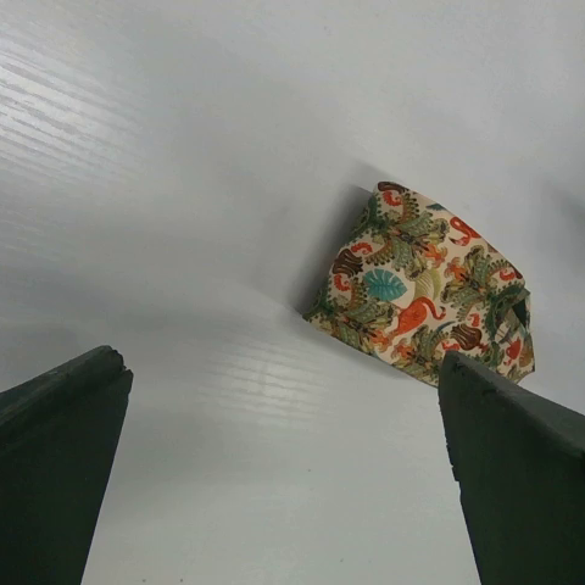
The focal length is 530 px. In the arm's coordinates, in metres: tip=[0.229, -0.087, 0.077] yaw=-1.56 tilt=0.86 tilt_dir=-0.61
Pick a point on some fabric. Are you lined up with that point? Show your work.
Fabric: pixel (424, 297)
Spot straight below the gripper: (186, 306)
Offset right in the picture ≈ 0.081 m
Offset up in the picture ≈ 0.002 m
Picture right, in the arm's axes = (cos(yaw), sin(yaw)) = (cos(-1.56), sin(-1.56)) = (0.011, -1.000)
Picture up, in the arm's axes = (-sin(yaw), cos(yaw)) = (1.000, 0.011)
Move = offset right × picture right + offset up × picture up = 0.081 × (0.011, -1.000) + 0.002 × (1.000, 0.011) = (0.003, -0.081) m
Goal = tip + move = (0.229, -0.087) + (0.003, -0.081) = (0.232, -0.168) m
Distance to move = √(0.003² + (-0.081)²) = 0.081 m
Lined up (within 0.02 m)? 0.081 ≥ 0.02, so no
